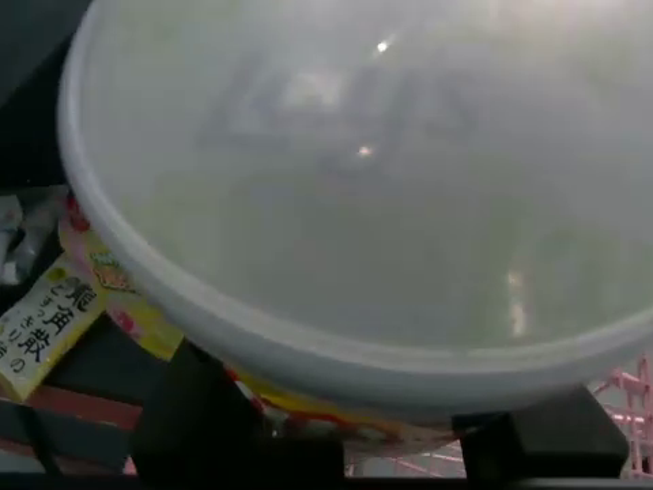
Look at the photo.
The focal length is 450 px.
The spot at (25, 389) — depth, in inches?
Roughly 19.9 in.

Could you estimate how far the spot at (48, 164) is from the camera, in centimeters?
It's roughly 67.0 cm from the lens.

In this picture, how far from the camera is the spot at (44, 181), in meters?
Looks like 0.711 m.

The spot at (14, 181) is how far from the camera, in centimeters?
Roughly 73.0 cm.

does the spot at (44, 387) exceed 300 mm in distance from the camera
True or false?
true

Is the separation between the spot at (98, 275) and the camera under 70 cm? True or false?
true

